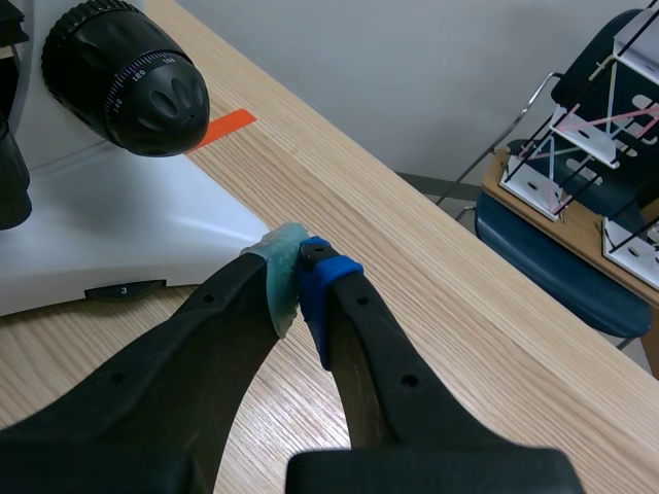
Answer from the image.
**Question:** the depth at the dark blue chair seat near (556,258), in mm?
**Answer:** Approximately 892 millimetres.

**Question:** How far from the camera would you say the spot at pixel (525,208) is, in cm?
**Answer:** The camera is 93.1 centimetres from the spot at pixel (525,208).

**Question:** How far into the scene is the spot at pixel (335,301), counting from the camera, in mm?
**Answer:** Somewhere near 96 millimetres.

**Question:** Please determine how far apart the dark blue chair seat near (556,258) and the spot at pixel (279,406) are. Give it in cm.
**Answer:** I'd say 83.5 centimetres.

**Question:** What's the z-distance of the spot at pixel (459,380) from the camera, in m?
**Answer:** It's 0.296 metres away.

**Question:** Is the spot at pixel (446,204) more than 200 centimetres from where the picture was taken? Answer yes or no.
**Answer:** No.

